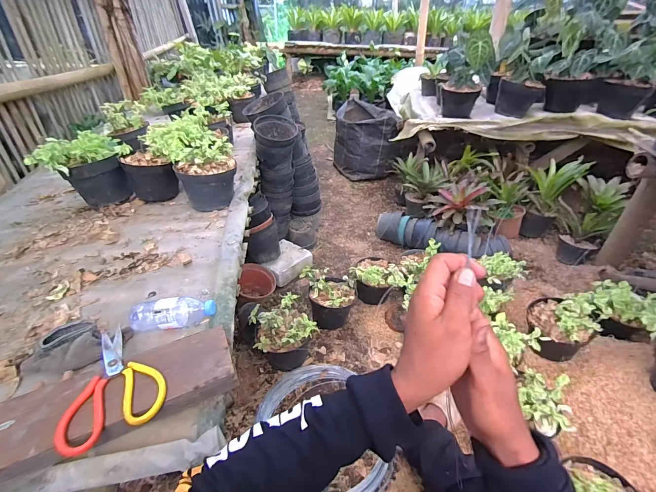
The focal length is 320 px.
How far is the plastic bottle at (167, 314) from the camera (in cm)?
58.6
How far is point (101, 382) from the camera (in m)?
0.46
